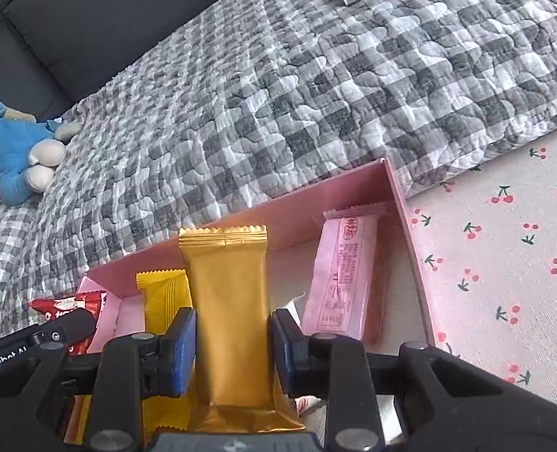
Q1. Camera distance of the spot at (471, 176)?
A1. 25.1 cm

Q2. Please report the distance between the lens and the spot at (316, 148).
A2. 27.4 cm

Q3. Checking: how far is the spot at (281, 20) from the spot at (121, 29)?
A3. 40.7 cm

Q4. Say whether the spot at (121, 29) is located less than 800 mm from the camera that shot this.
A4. Yes

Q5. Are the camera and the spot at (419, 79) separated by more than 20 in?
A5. No

